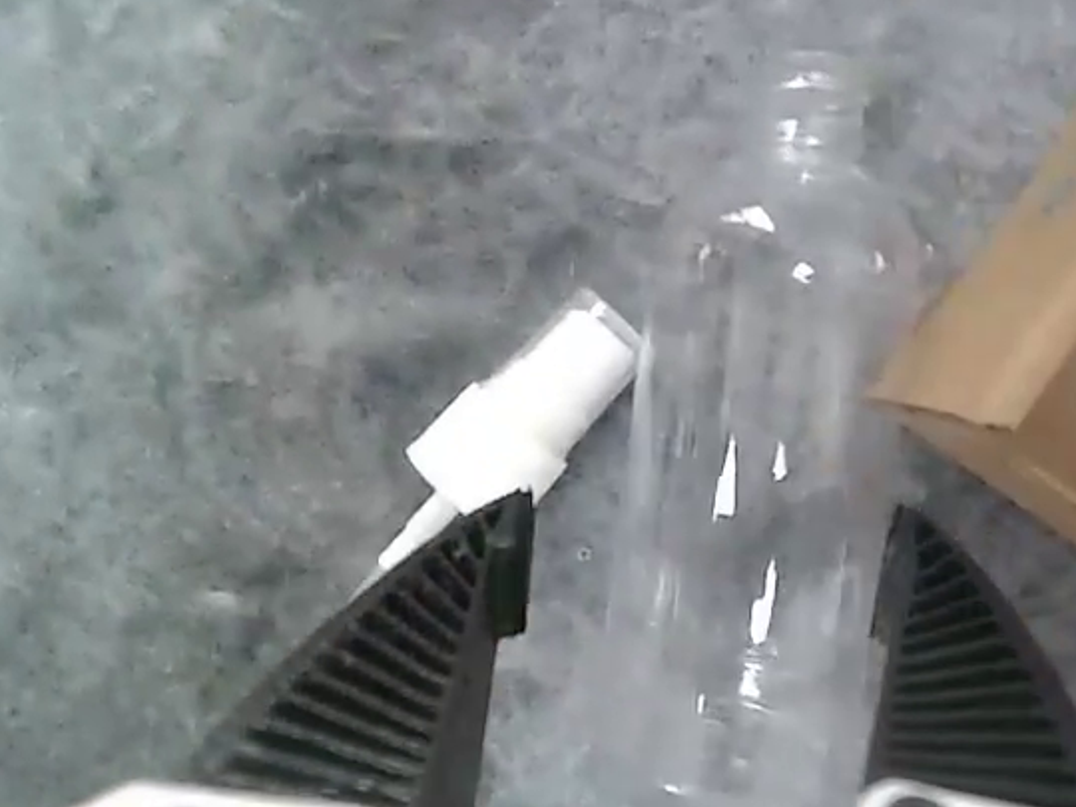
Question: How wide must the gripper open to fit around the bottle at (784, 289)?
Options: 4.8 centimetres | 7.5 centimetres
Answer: 4.8 centimetres

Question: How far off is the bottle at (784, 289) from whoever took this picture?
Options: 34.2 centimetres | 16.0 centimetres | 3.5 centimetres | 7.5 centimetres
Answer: 16.0 centimetres

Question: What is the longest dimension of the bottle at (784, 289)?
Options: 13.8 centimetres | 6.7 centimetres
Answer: 13.8 centimetres

